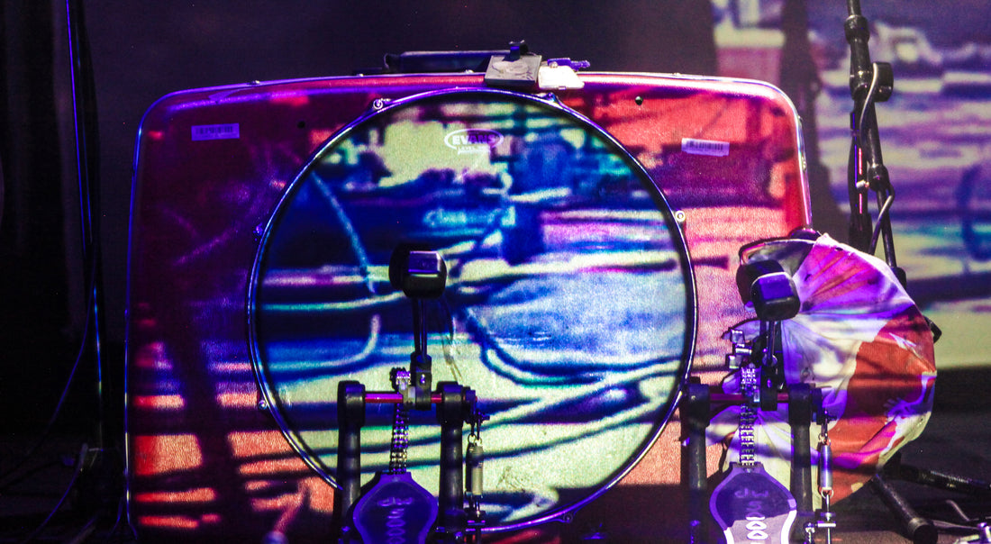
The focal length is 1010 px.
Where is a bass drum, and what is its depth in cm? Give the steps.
Location: (502, 307)
Endpoints: (271, 216), (684, 371)
Span in the image = sqrt((684 - 271)**2 + (371 - 216)**2) = 441 px
Physical span ~ 41.0 cm
Depth = focal length * physical span / span in the image = 1010 * 41.0 / 441 = 93.9 cm
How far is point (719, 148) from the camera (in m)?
0.95
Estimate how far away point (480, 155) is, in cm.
94.0
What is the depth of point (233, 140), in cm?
94.2
